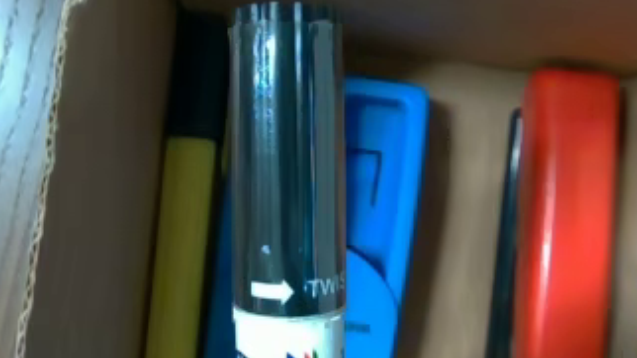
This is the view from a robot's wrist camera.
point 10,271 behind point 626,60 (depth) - 31 millimeters
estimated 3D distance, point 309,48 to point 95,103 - 51 millimeters
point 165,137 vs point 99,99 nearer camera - point 99,99
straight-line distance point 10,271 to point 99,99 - 105 millimeters
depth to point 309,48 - 81 millimeters
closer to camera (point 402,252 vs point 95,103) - point 95,103
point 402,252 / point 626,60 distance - 74 millimeters
